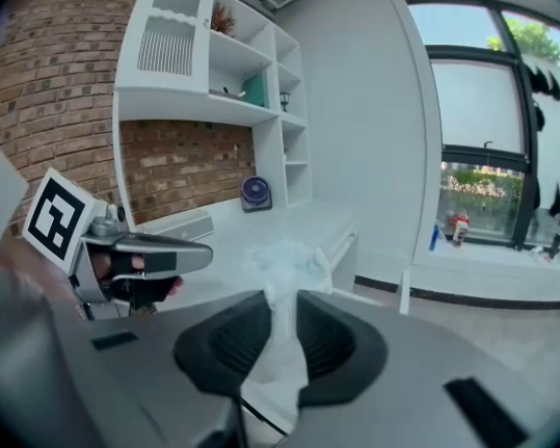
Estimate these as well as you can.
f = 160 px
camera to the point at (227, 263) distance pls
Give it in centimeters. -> About 38.7 cm
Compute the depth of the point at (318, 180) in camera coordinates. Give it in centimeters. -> About 106.7 cm
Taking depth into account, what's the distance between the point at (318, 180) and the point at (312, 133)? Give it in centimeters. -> About 33.4 cm
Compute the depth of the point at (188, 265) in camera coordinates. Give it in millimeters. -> About 155 mm
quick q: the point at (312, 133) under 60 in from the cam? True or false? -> True
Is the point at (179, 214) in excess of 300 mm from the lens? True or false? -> True
